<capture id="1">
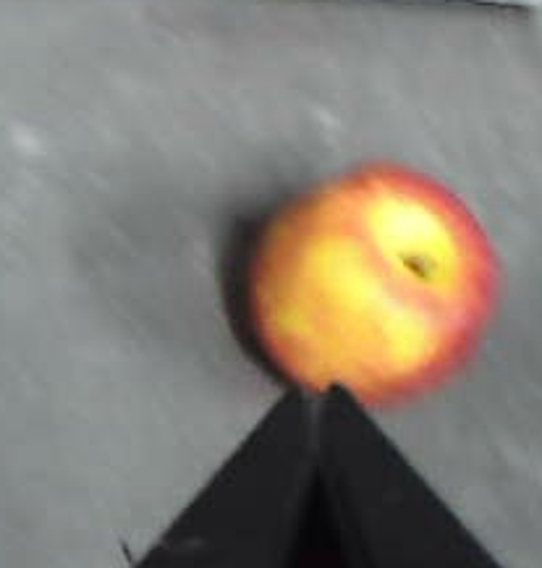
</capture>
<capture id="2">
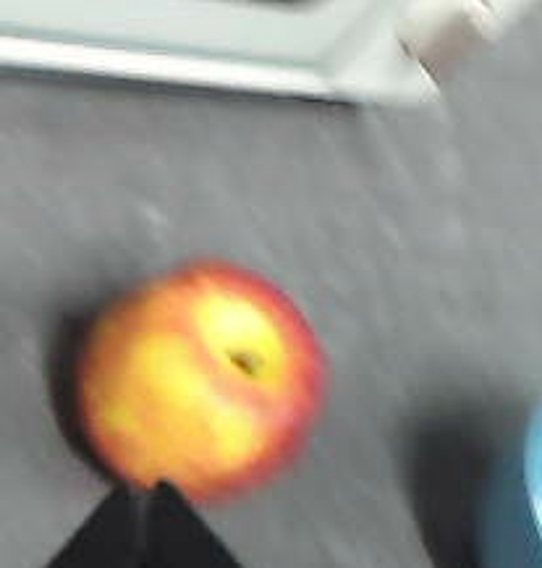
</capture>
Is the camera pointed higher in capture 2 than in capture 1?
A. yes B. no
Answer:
A
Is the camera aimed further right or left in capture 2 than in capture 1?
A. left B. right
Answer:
B
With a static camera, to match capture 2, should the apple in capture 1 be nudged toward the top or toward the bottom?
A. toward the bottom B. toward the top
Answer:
A
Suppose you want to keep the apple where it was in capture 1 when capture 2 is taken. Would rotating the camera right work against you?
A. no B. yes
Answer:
B
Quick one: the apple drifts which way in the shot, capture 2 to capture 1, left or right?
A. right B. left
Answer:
A
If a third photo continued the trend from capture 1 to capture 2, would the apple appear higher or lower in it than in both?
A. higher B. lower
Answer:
B
